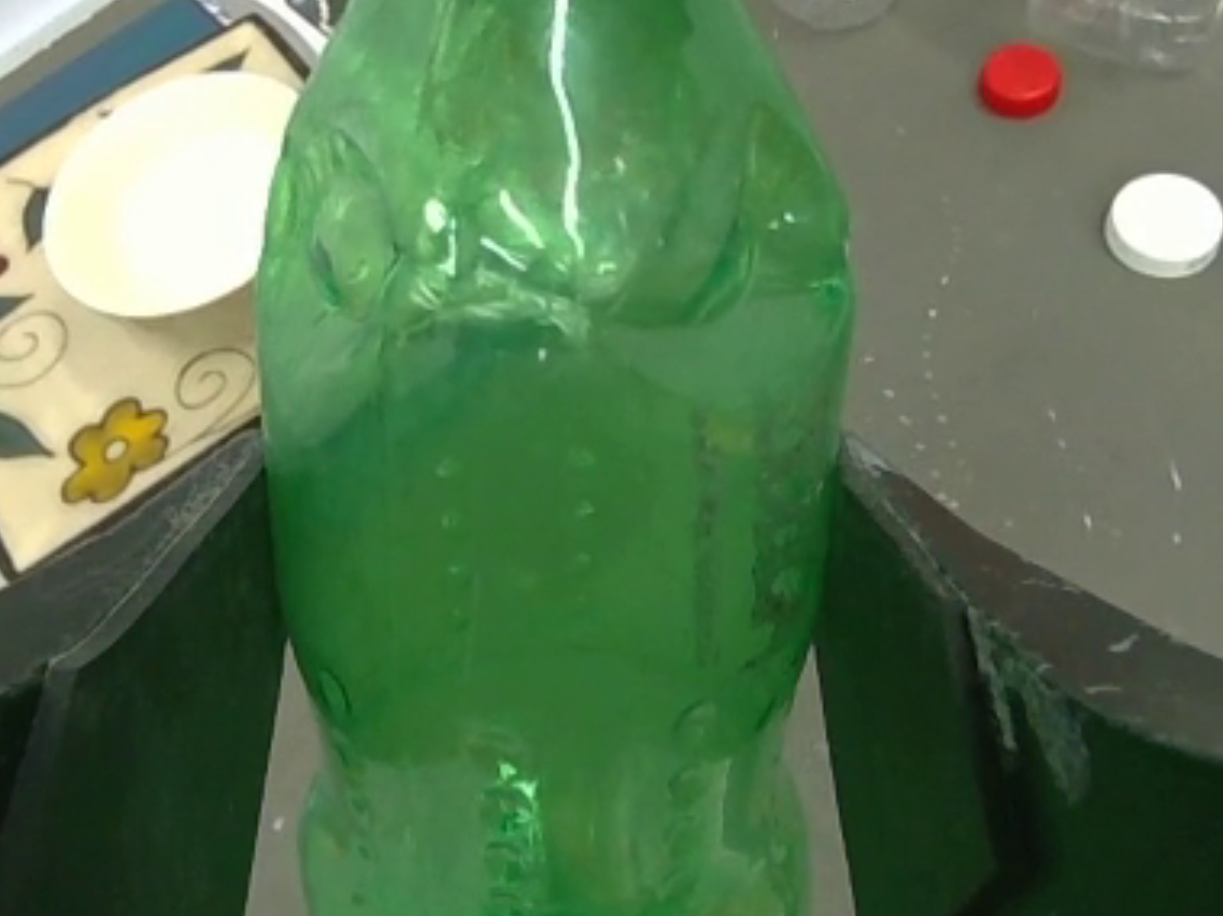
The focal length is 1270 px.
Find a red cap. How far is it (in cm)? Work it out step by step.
Location: (1024, 79)
Edge pixels: (979, 80), (1060, 80)
Size in the image = 1060 - 979 = 81 px
Physical size ≈ 3.2 cm
Distance from the camera = focal length × physical size / size in the image = 1270 × 3.2 / 81 = 50.2 cm
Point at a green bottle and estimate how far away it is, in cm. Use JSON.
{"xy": [559, 298], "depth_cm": 10.4}
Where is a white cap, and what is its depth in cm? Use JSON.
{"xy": [1166, 224], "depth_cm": 46.7}
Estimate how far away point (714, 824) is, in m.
0.126
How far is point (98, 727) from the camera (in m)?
0.084
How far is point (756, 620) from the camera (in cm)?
12.0
